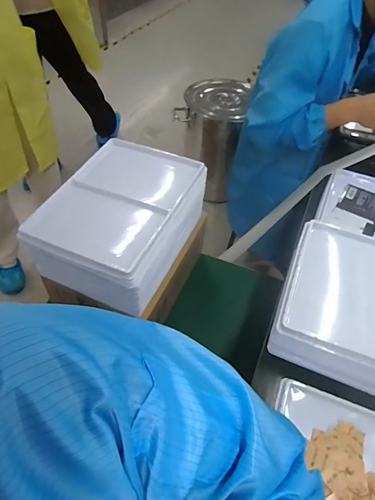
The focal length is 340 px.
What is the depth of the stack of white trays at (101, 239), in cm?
71.3
